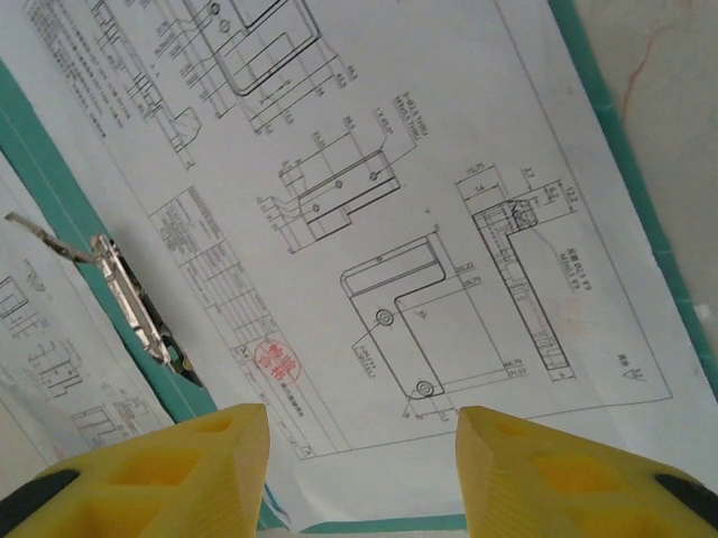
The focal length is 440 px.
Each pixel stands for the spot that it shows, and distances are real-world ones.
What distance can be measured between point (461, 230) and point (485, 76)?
50 mm

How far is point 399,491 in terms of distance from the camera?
0.710ft

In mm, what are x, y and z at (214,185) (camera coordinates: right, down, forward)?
(-61, -36, 190)

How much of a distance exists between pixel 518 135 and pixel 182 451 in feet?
0.406

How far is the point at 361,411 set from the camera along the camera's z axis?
8.08 inches

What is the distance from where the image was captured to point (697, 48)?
0.112m

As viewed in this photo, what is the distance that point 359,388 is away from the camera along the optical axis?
0.200 metres

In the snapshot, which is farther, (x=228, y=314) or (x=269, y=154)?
(x=228, y=314)

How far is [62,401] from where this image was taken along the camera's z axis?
0.324 meters

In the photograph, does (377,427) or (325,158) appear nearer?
(325,158)

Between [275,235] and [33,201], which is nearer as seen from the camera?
[275,235]

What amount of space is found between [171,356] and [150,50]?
14.7 cm

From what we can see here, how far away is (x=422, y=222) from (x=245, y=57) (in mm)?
89

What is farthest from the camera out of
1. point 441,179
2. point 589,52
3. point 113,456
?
point 441,179

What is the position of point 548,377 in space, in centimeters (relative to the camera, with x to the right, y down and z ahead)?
(7.1, 4.0, 16.2)

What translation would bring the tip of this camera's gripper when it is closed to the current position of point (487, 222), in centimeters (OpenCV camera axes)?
(4.3, -5.0, 5.6)

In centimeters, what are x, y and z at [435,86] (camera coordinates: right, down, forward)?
(2.5, -5.8, 14.0)

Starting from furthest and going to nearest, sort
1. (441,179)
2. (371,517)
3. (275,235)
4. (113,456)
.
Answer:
(371,517)
(275,235)
(441,179)
(113,456)

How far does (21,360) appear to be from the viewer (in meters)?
0.325

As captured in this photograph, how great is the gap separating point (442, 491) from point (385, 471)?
0.028m

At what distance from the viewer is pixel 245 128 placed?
174mm

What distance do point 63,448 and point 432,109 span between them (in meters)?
0.390

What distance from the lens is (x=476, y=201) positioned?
0.488 feet

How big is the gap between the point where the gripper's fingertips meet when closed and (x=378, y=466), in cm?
13.7

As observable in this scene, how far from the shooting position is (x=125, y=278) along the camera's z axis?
0.215m

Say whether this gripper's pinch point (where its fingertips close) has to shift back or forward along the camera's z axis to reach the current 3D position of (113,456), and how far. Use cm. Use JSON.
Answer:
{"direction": "back", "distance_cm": 2.5}

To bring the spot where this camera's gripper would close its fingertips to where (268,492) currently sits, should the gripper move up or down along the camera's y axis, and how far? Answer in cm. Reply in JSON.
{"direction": "down", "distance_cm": 9.9}
